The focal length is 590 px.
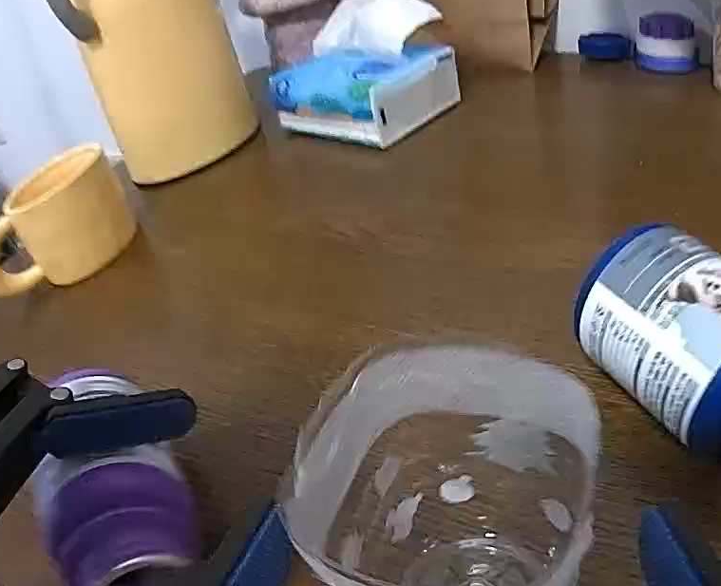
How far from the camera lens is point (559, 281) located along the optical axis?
0.280 m

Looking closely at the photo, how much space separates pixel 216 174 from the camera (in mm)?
502

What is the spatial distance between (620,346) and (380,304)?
14.1 centimetres

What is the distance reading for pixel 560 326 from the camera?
0.257 m

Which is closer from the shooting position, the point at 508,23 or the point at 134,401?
the point at 134,401

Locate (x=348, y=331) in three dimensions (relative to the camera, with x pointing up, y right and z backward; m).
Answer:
(-0.019, -0.006, -0.293)

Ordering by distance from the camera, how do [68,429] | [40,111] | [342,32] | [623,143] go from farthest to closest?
[40,111] → [342,32] → [623,143] → [68,429]

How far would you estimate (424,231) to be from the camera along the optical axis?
34.5 centimetres

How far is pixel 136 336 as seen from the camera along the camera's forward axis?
1.135ft

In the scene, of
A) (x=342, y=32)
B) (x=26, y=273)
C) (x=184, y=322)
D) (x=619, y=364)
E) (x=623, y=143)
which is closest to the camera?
(x=619, y=364)

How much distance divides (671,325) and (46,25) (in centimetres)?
126.2

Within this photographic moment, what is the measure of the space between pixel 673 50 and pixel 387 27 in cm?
26.3

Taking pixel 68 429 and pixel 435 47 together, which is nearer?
pixel 68 429

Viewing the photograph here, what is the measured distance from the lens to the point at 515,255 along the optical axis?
1.002 feet

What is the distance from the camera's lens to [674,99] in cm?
41.9

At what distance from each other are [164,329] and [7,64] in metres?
1.255

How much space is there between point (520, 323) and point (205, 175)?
346mm

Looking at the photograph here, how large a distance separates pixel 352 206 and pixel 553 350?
0.616 ft

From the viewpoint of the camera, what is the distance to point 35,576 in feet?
0.742

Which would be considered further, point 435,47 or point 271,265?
point 435,47

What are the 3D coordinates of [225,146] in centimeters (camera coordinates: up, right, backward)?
(13.5, -12.7, -51.9)

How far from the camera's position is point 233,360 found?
30.1cm

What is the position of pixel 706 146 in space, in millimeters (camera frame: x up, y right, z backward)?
(109, 236, -349)
